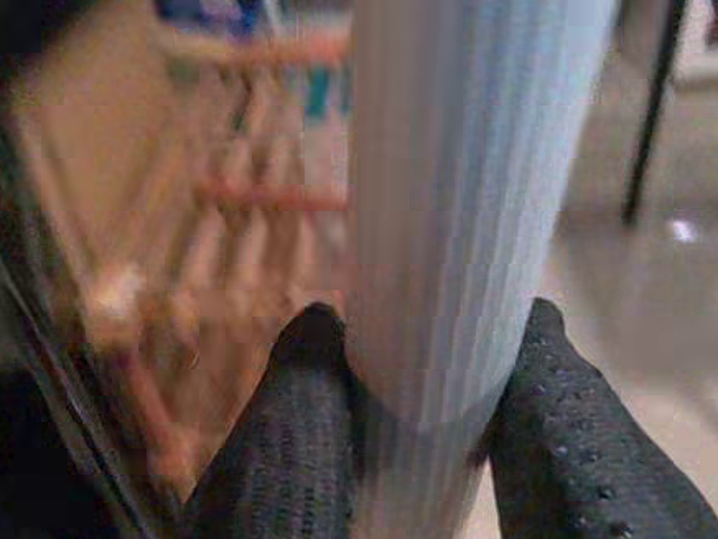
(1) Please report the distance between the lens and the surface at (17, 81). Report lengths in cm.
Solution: About 51.4 centimeters
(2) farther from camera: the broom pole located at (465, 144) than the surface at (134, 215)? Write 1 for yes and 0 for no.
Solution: 0
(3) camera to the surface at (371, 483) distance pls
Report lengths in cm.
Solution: About 8.8 centimeters
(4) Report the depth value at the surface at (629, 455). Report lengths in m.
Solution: About 0.062 meters
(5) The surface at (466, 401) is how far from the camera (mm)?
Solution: About 75 millimeters
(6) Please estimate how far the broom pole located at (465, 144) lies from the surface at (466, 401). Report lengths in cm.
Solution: About 3.1 centimeters
